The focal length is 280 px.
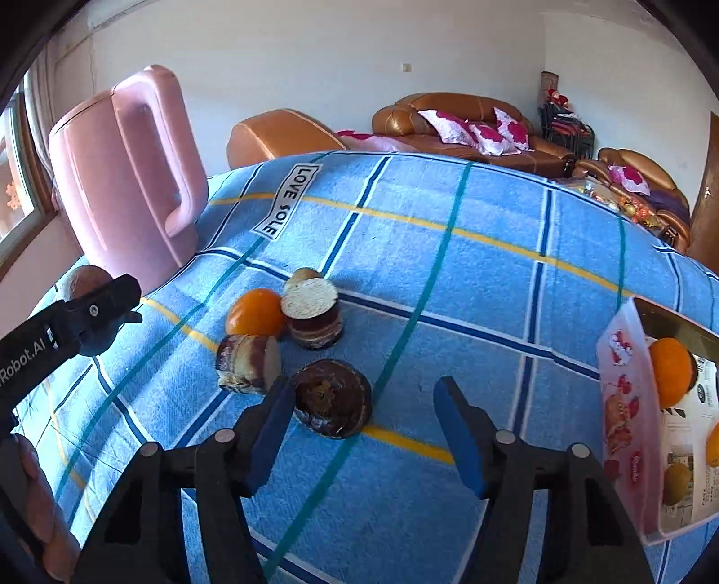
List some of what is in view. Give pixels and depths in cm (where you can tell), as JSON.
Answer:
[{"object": "open printed cardboard box", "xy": [629, 404]}, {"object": "smooth orange citrus fruit", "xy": [255, 312], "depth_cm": 15.1}]

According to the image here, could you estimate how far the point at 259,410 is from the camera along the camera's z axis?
0.085 metres

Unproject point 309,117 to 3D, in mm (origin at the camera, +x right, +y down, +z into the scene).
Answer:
(-211, -766, 899)

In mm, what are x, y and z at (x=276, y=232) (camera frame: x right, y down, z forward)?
(-79, -71, 239)

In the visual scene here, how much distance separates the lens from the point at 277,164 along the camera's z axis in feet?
0.902

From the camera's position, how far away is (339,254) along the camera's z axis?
0.212 meters

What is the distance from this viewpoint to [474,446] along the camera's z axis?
0.069 m

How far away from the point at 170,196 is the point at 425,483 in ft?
1.012

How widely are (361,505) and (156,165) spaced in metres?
0.305

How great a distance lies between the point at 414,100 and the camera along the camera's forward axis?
1.817m

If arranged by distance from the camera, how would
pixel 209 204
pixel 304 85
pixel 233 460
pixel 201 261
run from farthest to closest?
1. pixel 304 85
2. pixel 209 204
3. pixel 201 261
4. pixel 233 460

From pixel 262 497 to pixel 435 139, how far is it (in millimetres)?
2135

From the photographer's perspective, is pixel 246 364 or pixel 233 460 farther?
pixel 246 364

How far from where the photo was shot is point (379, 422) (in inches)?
5.04

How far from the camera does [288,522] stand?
93mm

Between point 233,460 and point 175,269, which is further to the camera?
point 175,269

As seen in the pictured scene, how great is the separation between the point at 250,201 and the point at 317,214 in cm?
9.9

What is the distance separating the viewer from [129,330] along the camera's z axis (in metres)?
0.173
